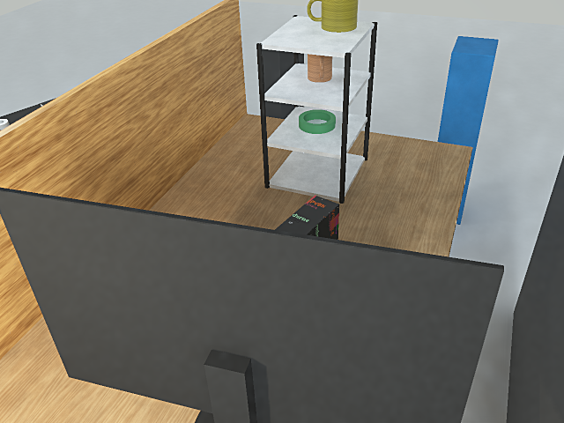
Q1. What distance separates the mug located at <319, 68> from the spot at pixel <265, 152>?
A1. 0.26 m.

Q2. How far from the camera would you say the mug located at <319, 68> is?
A2. 1.40 m.

Q3. Camera distance of the spot at pixel <193, 352>?
A3. 0.72 m.

Q4. What depth would a depth sensor at the camera report for the spot at pixel <265, 152>?
A4. 1.45 m.

Q5. Determine the distance from the spot at pixel <189, 279> to the spot at pixel <351, 215>.
A5. 0.82 m.

Q6. distance camera the spot at pixel <351, 215>
A6. 1.41 m.

Q7. Range to the spot at pixel <272, 380>?
A7. 0.71 m.

Q8. Length of the straight line joining the spot at pixel <193, 352> and the spot at pixel <370, 191>?
A8. 0.89 m.

